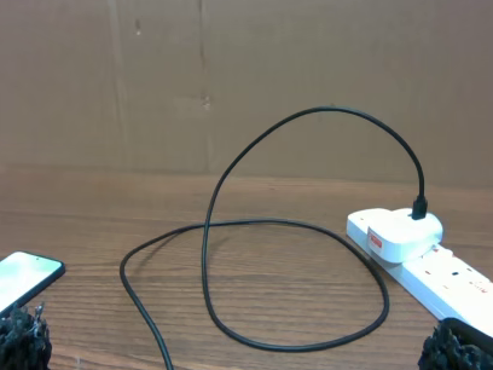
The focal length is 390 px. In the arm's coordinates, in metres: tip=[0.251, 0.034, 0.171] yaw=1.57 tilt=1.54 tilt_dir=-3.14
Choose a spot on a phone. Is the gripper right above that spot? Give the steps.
Phone: at (19, 277)
Where the gripper would land: below the image
Gap right in the image: about -0.237 m
Gap up in the image: about 0.249 m
Image right, in the arm's axes = (cos(yaw), sin(yaw)) = (cos(1.57), sin(1.57)) = (0.001, 1.000)
Image up, in the arm's axes = (-sin(yaw), cos(yaw)) = (-1.000, 0.001)
Move = gap right * image right + gap up * image up = -0.237 * (0.001, 1.000) + 0.249 * (-1.000, 0.001) = (-0.249, -0.237) m
New position = tip + move = (0.251, 0.034) + (-0.249, -0.237) = (0.002, -0.203) m
Length of the move = sqrt((-0.249)^2 + (-0.237)^2) = 0.344 m
Lined up (within 0.02 m)? 0.344 >= 0.02, so no
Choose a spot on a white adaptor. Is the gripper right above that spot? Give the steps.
White adaptor: at (398, 238)
Where the gripper would land: below the image
Gap right in the image: about 0.140 m
Gap up in the image: about 0.245 m
Image right, in the arm's axes = (cos(yaw), sin(yaw)) = (cos(1.57), sin(1.57)) = (0.001, 1.000)
Image up, in the arm's axes = (-sin(yaw), cos(yaw)) = (-1.000, 0.001)
Move = gap right * image right + gap up * image up = 0.140 * (0.001, 1.000) + 0.245 * (-1.000, 0.001) = (-0.245, 0.140) m
New position = tip + move = (0.251, 0.034) + (-0.245, 0.140) = (0.006, 0.174) m
Length of the move = sqrt((-0.245)^2 + 0.140^2) = 0.282 m
Lined up (within 0.02 m)? 0.282 >= 0.02, so no
